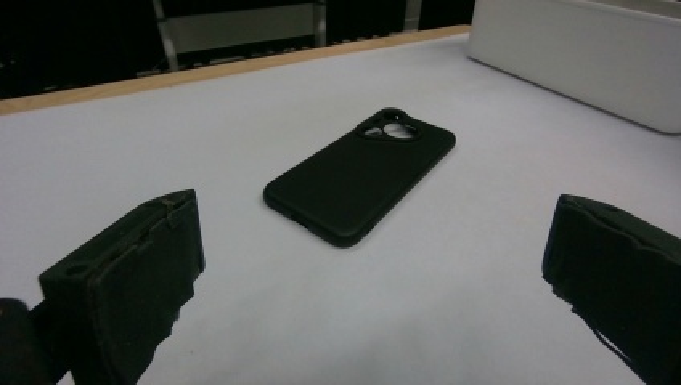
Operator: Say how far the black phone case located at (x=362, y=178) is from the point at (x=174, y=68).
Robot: 1.610 metres or so.
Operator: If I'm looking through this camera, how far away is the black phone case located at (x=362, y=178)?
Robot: Estimated at 0.249 metres.
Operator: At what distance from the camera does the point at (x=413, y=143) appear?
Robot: It's 0.288 metres away.
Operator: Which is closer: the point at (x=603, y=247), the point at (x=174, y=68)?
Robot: The point at (x=603, y=247) is nearer.
